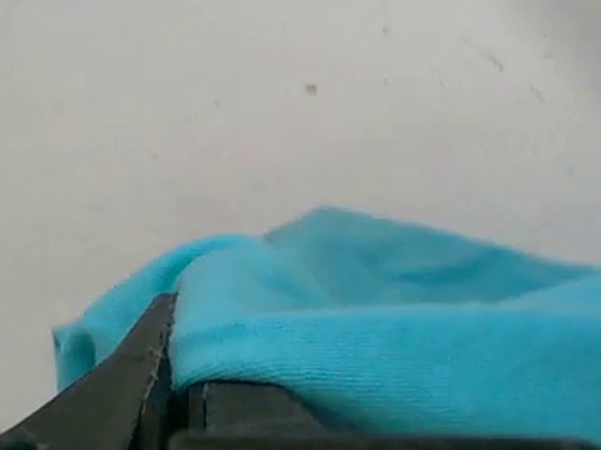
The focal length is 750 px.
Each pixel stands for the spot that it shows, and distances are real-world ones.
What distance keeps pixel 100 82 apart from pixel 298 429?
1.314ft

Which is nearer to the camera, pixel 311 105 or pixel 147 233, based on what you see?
pixel 147 233

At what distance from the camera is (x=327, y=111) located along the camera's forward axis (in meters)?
0.429

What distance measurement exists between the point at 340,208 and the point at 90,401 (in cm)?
29.7

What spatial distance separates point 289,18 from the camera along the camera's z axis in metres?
0.490

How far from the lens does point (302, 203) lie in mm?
383

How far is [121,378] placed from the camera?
98 mm

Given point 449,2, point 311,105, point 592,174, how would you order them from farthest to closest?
point 449,2 → point 311,105 → point 592,174

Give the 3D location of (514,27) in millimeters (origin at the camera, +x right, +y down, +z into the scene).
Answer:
(132, -123, 483)

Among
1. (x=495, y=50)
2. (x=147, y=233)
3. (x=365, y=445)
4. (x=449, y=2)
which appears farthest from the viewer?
(x=449, y=2)

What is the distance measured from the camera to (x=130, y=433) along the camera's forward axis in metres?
0.079

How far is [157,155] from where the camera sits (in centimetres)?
40.4

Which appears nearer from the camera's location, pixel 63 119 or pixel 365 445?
pixel 365 445

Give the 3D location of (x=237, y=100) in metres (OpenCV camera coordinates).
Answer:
(-0.037, -0.073, 0.436)

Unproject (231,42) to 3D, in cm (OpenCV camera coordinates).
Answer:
(-4.4, -11.5, 47.1)

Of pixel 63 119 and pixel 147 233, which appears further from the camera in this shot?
pixel 63 119

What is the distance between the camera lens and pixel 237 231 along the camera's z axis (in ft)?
1.215

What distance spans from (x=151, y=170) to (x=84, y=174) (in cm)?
3.6

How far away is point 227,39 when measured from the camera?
0.474 m

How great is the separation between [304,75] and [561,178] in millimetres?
156

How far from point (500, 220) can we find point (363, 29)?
6.65 inches

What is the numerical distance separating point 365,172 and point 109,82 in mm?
167

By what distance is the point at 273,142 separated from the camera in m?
0.412
